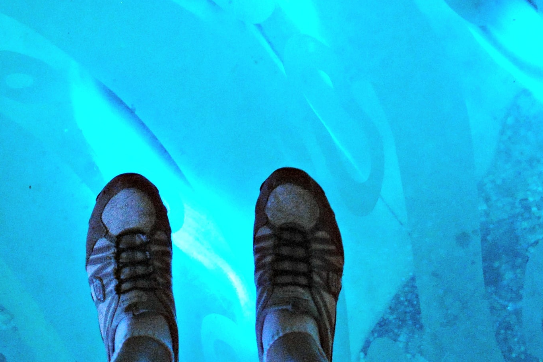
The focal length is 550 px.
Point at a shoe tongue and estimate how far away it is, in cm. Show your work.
Position in the image: (292, 300)
Edge pixels: (272, 295), (315, 305)
Apparent size = √((315 − 272)² + (305 − 295)²) = 44 px
Physical size ≈ 5.2 cm
Distance = focal length × physical size ÷ apparent size = 550 × 5.2 ÷ 44 = 65.0 cm
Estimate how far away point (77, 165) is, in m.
0.72
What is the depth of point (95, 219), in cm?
69.3
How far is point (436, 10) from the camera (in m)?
0.71
